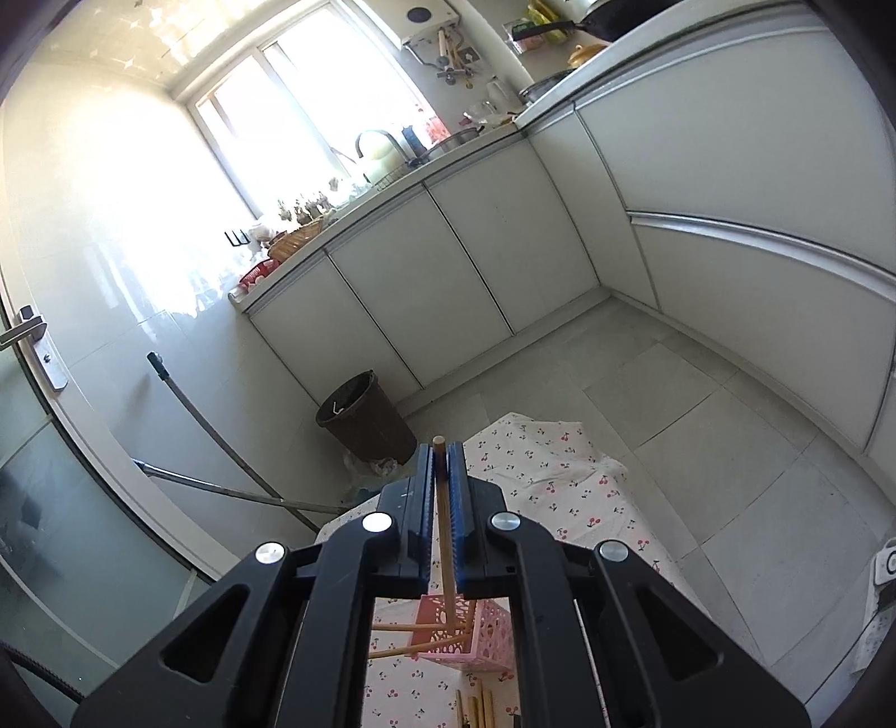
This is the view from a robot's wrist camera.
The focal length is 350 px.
Could you work out the distance between the dark waste bin at (x=359, y=413) and the pink lattice holder at (x=486, y=651)?
A. 87.4 cm B. 185.5 cm
A
Which is nearer in depth, the pink lattice holder or the dark waste bin?
A. the pink lattice holder B. the dark waste bin
A
Quick one: is the dark waste bin under 10 cm wide?
A. No B. Yes
A
